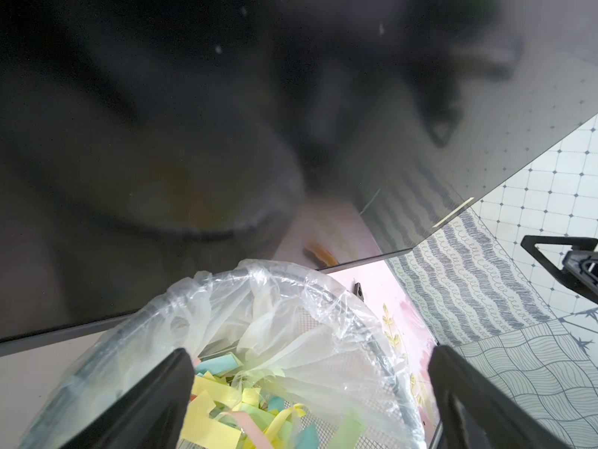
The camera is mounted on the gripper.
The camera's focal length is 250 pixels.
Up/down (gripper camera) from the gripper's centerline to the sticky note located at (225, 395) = down
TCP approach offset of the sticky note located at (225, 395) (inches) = 3.6
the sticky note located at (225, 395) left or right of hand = left
